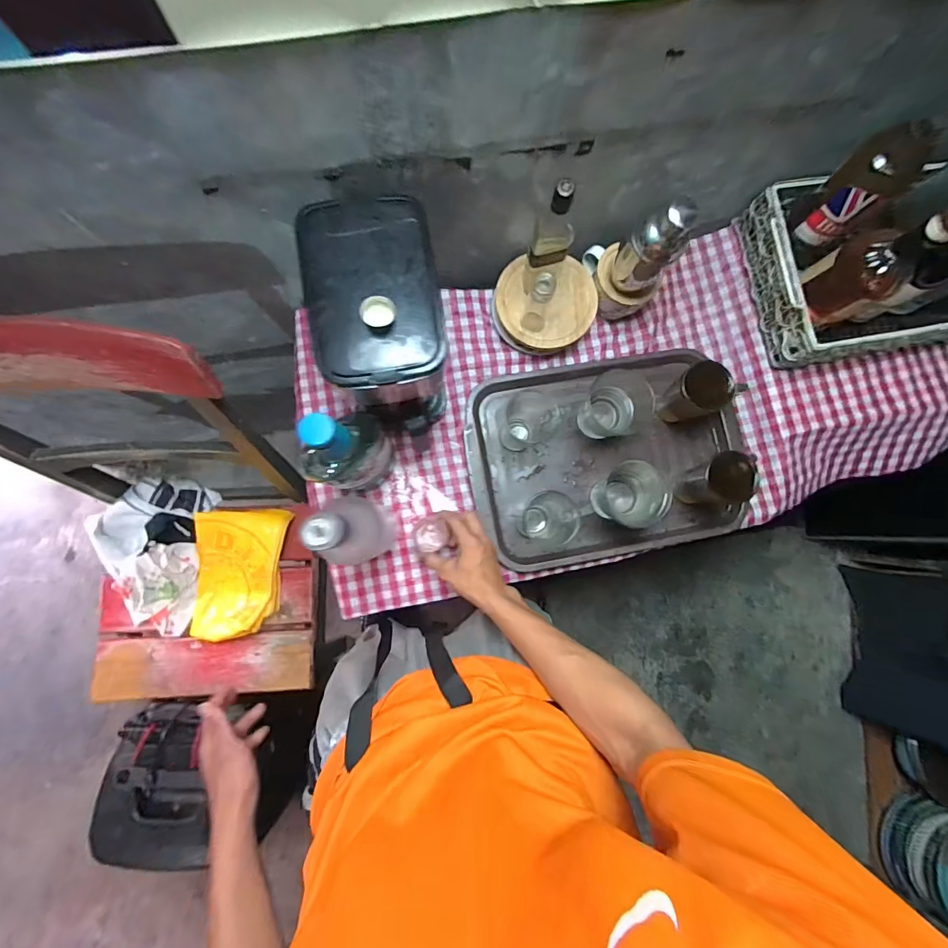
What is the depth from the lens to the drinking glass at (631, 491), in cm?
63.4
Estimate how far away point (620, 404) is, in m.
0.62
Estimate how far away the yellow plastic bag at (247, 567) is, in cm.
85.9
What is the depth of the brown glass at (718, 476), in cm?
63.6
